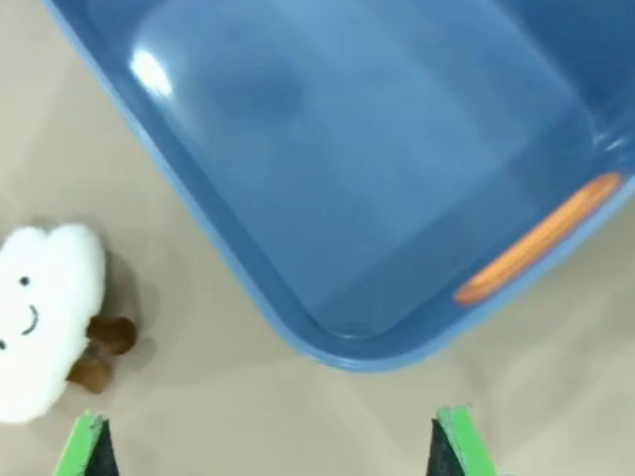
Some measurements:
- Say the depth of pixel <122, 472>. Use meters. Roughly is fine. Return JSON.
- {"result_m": 0.26}
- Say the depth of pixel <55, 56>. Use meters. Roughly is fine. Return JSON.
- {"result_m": 0.30}
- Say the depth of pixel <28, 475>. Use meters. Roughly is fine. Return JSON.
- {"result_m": 0.26}
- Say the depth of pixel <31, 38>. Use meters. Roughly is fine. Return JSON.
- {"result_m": 0.31}
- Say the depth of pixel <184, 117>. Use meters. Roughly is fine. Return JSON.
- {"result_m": 0.29}
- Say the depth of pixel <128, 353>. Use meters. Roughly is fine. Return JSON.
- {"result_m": 0.27}
